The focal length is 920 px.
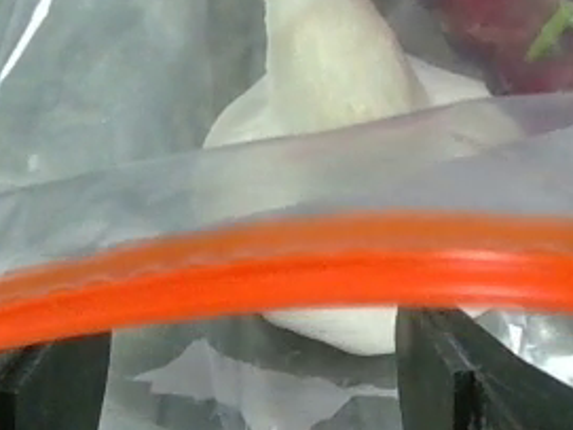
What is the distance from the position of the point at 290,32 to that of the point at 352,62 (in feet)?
0.042

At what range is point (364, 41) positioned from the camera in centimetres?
16.2

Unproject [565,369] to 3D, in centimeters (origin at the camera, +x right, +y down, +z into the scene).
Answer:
(5.2, 2.9, 17.2)

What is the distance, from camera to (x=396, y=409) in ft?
0.563

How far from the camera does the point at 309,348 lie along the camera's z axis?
17.6 cm

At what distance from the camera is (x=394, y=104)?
6.32 inches

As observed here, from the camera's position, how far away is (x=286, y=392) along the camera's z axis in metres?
0.173

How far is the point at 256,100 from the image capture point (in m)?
0.168

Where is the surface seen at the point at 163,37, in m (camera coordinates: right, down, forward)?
(-0.027, -0.039, 0.199)

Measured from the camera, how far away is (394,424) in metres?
0.171

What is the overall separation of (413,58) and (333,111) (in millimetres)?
22

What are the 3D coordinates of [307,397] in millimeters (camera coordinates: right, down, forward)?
(4, 34, 173)

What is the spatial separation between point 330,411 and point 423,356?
5.4cm

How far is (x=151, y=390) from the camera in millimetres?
173

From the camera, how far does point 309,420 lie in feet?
0.562
